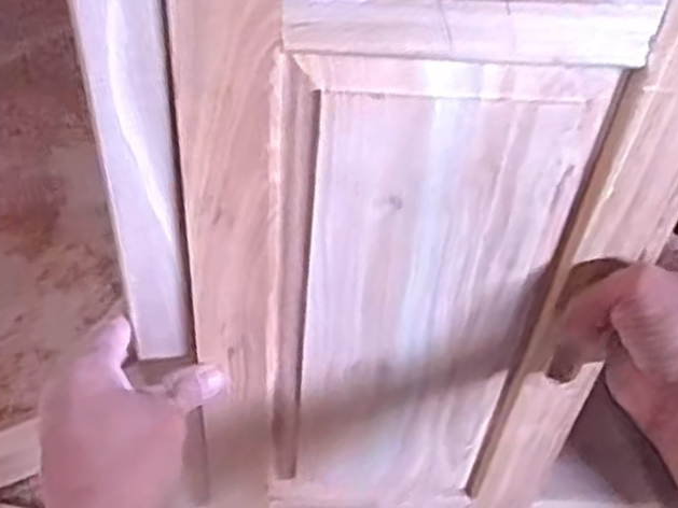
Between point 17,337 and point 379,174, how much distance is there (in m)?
0.589

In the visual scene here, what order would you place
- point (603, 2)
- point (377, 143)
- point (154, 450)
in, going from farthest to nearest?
point (154, 450), point (377, 143), point (603, 2)

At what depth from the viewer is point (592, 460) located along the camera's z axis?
70.8 centimetres

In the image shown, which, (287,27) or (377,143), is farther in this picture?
(377,143)

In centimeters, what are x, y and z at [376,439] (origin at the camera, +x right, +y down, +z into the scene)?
(2.5, 12.6, 57.5)

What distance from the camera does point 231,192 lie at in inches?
15.73

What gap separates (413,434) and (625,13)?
327 millimetres

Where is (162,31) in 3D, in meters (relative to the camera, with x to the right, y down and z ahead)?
(-0.073, -0.091, 0.336)

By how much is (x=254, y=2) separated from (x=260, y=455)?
1.184ft

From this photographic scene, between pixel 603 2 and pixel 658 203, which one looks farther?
pixel 658 203

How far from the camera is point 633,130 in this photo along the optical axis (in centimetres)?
37.3

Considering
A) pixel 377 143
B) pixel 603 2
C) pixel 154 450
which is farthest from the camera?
pixel 154 450

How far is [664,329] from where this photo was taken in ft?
1.331

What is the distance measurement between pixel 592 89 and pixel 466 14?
0.240ft

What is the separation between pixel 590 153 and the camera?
39.3 cm

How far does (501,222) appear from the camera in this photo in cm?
41.7

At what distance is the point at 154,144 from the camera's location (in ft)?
1.254

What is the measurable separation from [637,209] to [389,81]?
14.3 centimetres

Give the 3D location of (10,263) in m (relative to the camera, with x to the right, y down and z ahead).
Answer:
(-0.367, 0.010, 0.916)

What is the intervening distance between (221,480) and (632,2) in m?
0.433

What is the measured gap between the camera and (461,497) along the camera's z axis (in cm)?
64.3

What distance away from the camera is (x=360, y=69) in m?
0.353

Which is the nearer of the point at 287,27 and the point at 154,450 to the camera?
the point at 287,27
